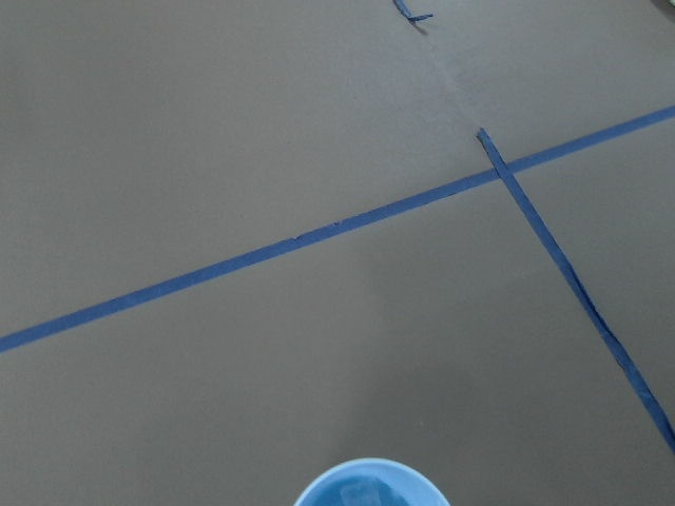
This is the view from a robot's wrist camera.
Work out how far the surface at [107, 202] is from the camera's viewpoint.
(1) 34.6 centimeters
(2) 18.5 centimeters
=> 1
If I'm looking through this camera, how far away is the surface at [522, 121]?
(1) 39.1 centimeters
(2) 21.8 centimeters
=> 1
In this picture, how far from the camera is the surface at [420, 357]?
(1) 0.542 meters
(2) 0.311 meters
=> 2
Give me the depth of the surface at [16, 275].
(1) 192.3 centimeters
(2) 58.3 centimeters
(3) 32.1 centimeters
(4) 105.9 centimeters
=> 3
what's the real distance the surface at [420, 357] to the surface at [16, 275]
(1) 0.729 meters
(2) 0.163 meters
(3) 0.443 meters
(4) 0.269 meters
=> 4
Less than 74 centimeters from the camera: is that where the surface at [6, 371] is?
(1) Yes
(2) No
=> 1
